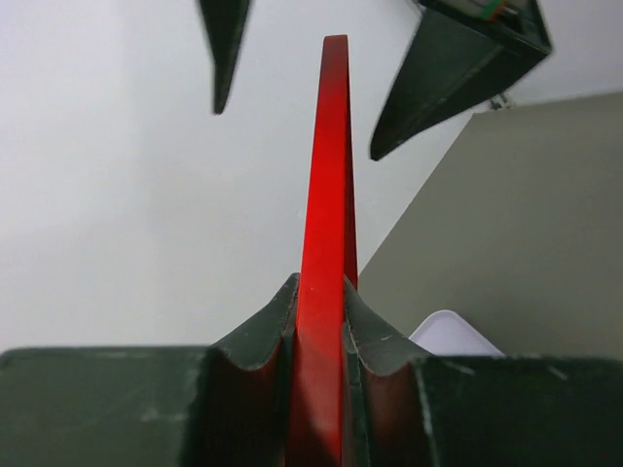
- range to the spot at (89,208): 21.6in
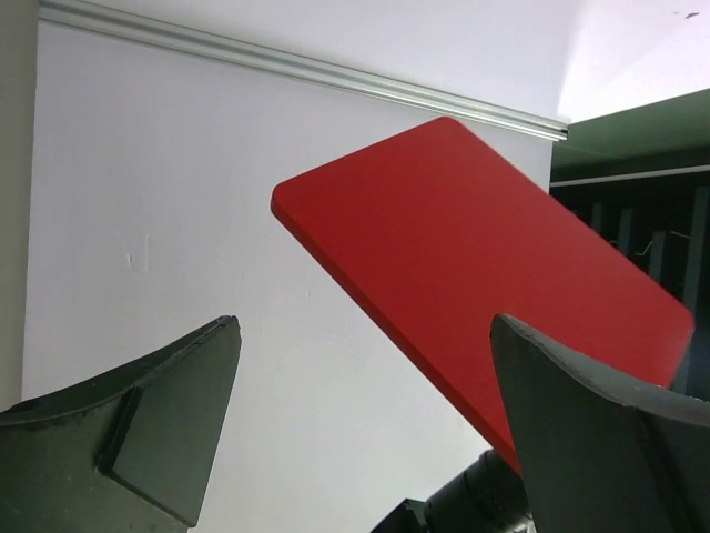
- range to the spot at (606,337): 10.6in
